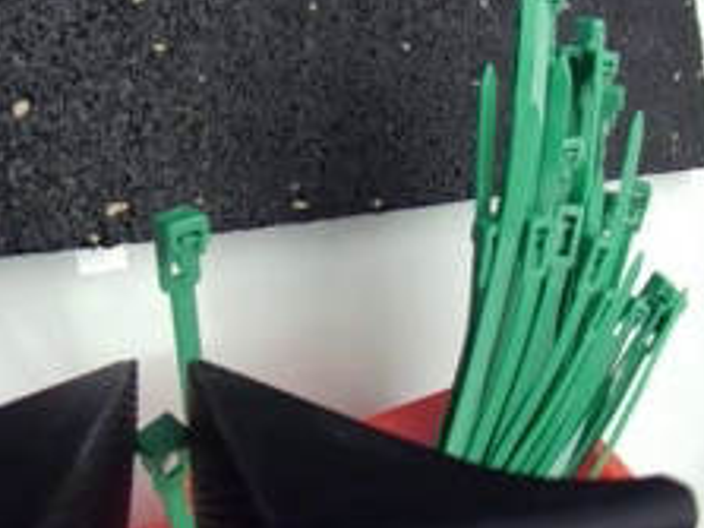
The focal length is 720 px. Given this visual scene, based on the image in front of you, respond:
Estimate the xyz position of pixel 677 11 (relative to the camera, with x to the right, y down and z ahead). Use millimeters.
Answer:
(172, -119, 323)

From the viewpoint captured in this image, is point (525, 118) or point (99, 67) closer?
point (525, 118)

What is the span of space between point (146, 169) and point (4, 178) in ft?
0.130

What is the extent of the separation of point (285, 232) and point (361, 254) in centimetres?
3.0

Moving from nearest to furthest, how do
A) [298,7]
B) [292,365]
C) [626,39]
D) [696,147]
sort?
[298,7]
[292,365]
[626,39]
[696,147]

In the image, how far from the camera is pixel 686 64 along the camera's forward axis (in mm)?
327

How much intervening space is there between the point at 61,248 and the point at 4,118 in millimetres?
38

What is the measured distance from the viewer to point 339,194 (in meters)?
0.224

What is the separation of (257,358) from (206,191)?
5.8 centimetres

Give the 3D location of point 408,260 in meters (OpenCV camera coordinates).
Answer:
(0.020, -0.001, 0.252)

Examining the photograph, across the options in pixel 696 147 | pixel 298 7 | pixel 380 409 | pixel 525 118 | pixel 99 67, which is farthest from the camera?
pixel 696 147

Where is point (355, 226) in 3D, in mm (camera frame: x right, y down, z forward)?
(1, -12, 238)

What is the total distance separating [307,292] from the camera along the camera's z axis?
9.14 inches

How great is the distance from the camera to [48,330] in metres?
0.191

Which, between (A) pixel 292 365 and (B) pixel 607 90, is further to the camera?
(A) pixel 292 365

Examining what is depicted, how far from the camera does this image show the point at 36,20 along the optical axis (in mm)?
169

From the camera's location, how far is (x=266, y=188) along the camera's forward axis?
21.1cm

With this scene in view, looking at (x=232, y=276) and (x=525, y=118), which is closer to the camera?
(x=525, y=118)

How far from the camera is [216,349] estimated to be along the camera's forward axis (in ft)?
0.712

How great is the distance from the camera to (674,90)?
321mm

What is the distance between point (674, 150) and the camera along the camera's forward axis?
1.055 ft

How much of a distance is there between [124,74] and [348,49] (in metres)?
0.074

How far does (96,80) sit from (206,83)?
0.106 feet
